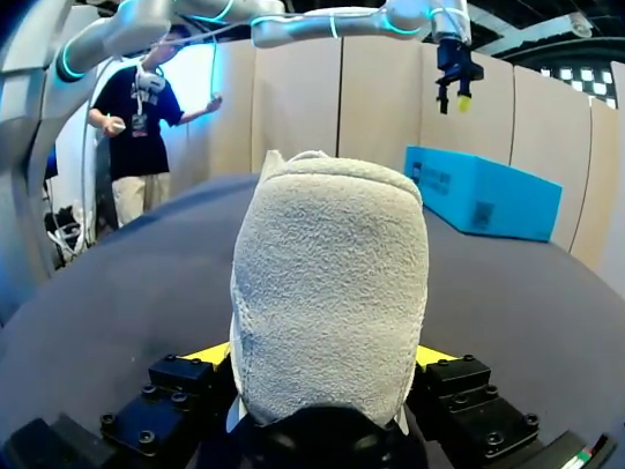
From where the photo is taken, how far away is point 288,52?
147.9 centimetres

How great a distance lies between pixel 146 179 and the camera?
3.173ft

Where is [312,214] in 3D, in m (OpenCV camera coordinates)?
(0.000, -0.006, 0.070)

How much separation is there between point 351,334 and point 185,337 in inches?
5.66

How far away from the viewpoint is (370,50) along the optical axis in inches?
52.88

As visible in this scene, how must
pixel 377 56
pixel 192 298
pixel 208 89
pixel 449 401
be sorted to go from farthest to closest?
1. pixel 208 89
2. pixel 377 56
3. pixel 192 298
4. pixel 449 401

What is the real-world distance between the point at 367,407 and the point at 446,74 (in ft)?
2.101

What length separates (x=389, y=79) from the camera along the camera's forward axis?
145.8 cm

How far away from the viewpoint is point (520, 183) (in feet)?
1.086

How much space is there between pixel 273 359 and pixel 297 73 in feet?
6.251

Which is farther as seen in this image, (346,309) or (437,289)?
(437,289)

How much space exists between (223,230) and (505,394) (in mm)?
382

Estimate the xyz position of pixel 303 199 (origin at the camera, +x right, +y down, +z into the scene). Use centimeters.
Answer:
(-0.3, -1.0, 7.1)

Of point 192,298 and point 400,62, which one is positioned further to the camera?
point 400,62

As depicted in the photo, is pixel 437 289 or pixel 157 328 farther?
pixel 437 289

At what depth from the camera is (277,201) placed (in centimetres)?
7.3

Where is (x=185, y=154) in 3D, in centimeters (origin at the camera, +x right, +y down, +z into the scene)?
(-109.8, -71.4, 182.8)

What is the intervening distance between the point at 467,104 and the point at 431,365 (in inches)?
20.68

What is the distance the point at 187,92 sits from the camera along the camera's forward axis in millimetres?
1568

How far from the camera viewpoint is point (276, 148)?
179.0cm

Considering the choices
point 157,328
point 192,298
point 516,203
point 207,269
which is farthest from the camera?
point 516,203

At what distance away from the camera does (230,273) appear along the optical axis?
238 millimetres

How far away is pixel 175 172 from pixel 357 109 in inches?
62.48
